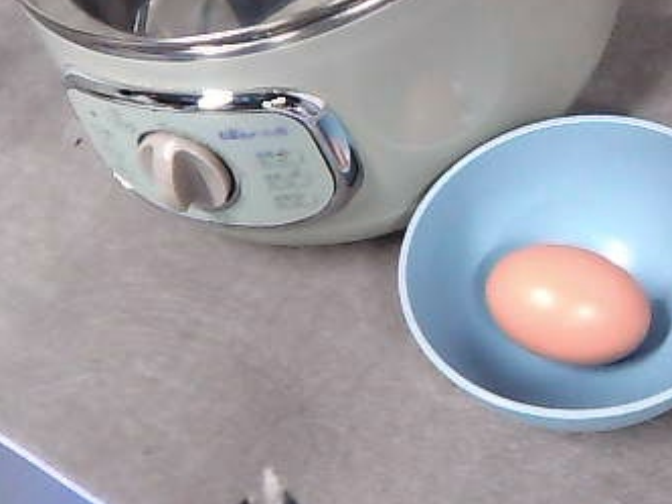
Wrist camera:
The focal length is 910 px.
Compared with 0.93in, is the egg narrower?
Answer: No
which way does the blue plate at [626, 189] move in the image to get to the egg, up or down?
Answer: down
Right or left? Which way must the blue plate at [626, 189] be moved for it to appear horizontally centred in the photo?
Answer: left
